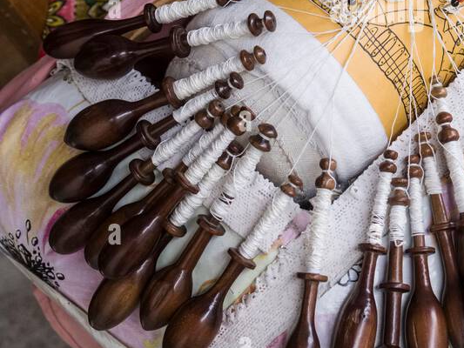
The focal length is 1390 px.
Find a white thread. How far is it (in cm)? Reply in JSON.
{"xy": [319, 229], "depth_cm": 63.3}
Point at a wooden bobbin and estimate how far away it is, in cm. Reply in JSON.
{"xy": [306, 328], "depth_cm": 62.7}
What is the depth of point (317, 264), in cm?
63.1
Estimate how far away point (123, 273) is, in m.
0.635
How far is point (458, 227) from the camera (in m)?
0.643
